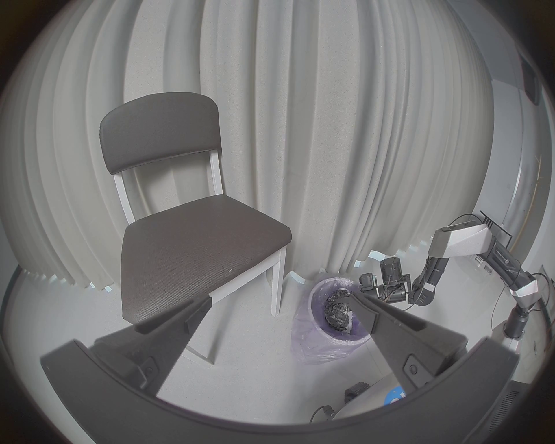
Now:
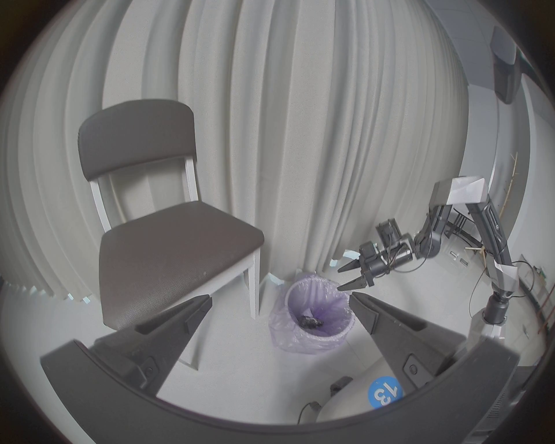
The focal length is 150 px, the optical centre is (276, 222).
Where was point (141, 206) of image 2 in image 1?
[166, 198]
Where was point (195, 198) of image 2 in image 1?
[220, 192]
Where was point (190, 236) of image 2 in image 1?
[215, 231]
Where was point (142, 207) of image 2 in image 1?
[167, 200]
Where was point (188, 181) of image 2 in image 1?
[213, 175]
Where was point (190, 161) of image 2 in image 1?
[215, 155]
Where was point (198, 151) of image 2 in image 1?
[223, 145]
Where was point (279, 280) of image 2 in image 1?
[301, 278]
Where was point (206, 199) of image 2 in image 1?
[231, 193]
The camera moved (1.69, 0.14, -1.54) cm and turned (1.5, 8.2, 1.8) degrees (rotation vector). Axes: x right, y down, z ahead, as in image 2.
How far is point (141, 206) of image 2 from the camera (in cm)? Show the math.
In image 1: (166, 198)
Lens distortion: too large to triangulate
Depth by eye ≈ 43.8 cm
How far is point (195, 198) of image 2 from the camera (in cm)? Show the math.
In image 1: (220, 192)
Lens distortion: too large to triangulate
Depth by eye ≈ 55.6 cm
